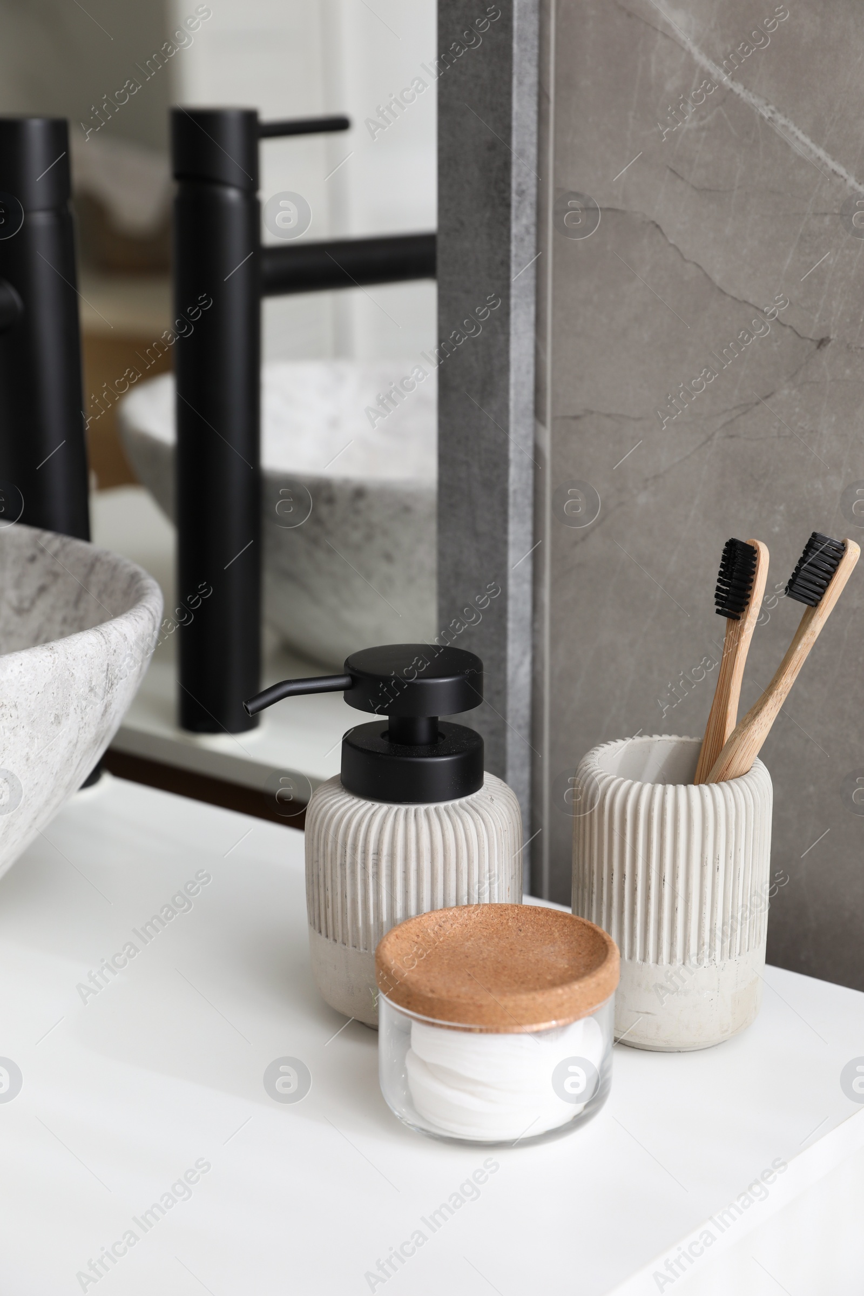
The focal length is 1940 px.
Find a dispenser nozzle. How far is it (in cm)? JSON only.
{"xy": [297, 691], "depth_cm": 73.6}
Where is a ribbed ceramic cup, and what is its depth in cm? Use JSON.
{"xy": [674, 888], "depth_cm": 71.0}
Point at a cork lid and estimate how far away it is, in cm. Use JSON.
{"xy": [498, 967], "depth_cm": 67.5}
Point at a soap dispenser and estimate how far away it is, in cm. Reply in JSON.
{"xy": [399, 813], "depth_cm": 71.9}
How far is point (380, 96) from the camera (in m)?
0.936
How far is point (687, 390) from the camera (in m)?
0.820
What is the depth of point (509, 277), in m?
0.847
